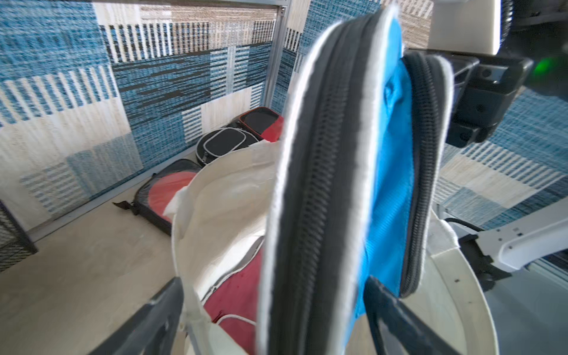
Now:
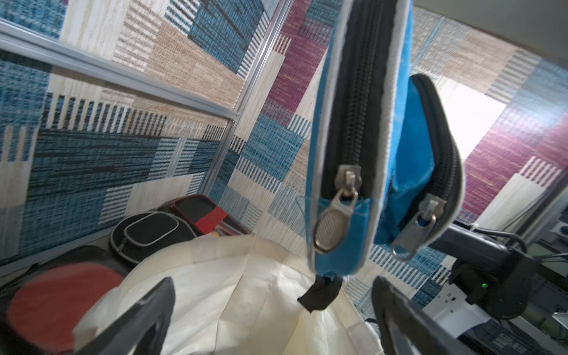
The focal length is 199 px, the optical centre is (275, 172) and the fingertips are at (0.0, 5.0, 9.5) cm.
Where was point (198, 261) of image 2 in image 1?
[258, 165]
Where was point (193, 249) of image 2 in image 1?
[251, 154]
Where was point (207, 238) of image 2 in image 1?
[262, 144]
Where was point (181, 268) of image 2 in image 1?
[244, 171]
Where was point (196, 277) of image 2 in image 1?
[258, 178]
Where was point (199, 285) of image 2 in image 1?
[262, 185]
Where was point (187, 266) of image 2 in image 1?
[249, 169]
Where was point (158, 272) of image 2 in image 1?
[224, 175]
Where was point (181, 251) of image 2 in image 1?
[241, 156]
